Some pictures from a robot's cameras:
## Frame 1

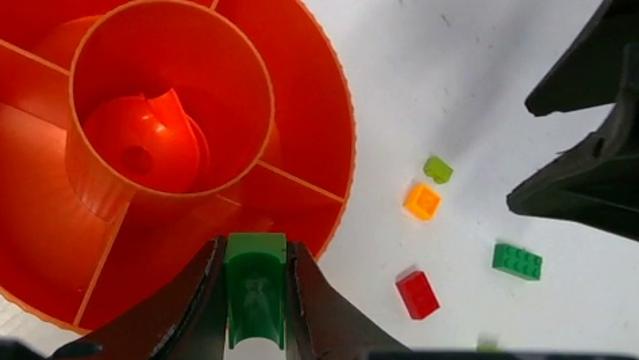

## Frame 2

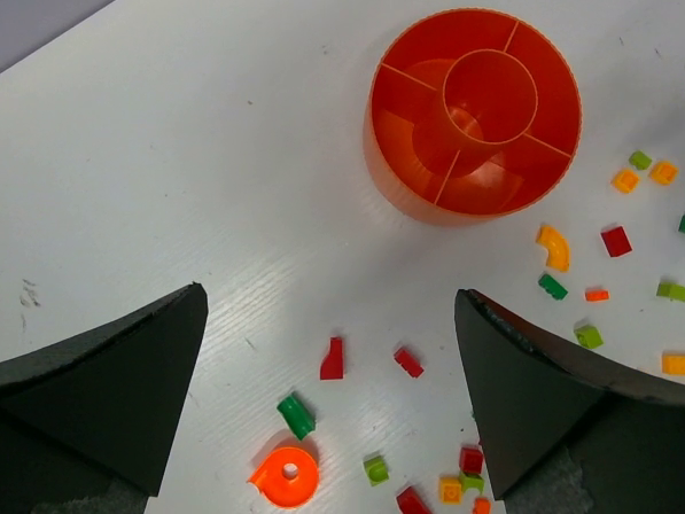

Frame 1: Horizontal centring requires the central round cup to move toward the right.
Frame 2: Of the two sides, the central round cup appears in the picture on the right.
